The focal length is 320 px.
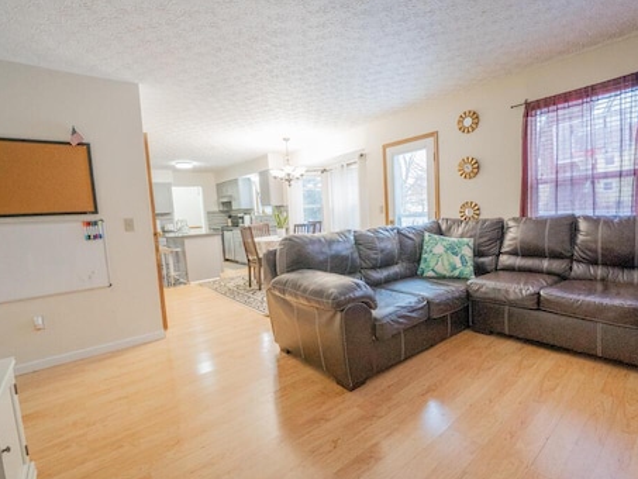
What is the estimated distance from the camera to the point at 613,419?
1.50 meters

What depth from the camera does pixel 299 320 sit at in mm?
2321

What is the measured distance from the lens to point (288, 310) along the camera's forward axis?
243 centimetres

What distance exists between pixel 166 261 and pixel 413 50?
5.40m

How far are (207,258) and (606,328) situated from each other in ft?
18.4

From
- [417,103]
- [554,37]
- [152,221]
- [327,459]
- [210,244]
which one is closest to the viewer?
[327,459]

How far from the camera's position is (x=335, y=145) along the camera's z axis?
5.38m

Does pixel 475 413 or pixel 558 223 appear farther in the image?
pixel 558 223

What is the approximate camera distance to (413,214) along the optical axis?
4334 millimetres

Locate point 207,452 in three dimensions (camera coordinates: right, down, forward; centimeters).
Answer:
(-53, 104, 161)

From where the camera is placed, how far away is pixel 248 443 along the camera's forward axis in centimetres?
164

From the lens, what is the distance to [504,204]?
3291 millimetres

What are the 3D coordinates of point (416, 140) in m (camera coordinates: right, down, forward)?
(1.30, -1.31, 4.09)

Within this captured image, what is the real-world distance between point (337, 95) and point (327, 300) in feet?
8.27

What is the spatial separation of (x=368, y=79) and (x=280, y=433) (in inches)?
120

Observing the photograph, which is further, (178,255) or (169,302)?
(178,255)

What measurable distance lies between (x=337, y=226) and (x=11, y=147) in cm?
410

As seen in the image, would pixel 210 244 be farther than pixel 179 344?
Yes

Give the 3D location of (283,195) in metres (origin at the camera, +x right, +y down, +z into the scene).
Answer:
(-0.70, -0.93, 6.77)

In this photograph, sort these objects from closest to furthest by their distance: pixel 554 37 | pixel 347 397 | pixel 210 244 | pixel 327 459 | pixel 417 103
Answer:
pixel 327 459 → pixel 347 397 → pixel 554 37 → pixel 417 103 → pixel 210 244

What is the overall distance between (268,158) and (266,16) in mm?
4524

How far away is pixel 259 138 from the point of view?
529 cm

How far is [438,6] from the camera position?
78.5 inches
